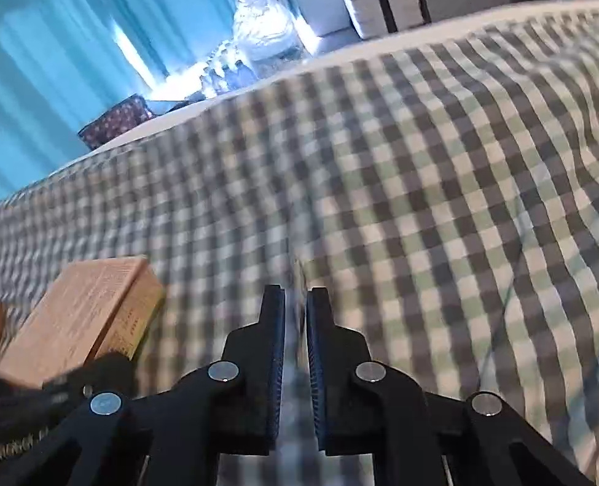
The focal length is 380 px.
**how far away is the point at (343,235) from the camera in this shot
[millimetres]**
Somewhere near 190mm.

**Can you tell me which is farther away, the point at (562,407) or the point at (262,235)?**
The point at (262,235) is further away.

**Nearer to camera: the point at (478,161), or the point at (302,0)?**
The point at (478,161), it seems.

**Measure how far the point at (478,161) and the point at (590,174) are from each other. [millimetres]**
approx 65mm

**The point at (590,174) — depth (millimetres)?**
Somewhere near 152mm.

